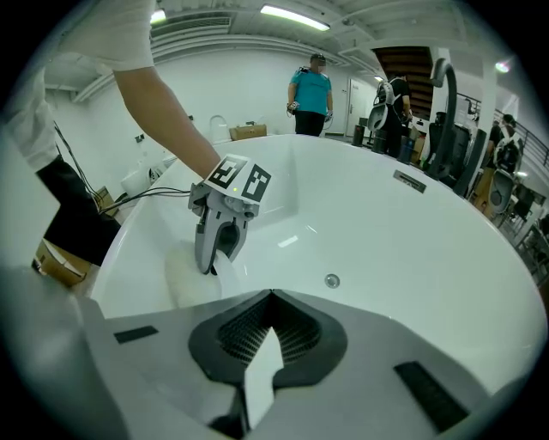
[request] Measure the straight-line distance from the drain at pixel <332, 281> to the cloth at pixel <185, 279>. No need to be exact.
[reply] About 519mm
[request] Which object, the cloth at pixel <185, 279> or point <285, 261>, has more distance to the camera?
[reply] Point <285, 261>
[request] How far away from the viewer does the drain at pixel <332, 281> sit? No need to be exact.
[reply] About 490mm
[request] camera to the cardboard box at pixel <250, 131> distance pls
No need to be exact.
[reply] About 1918mm
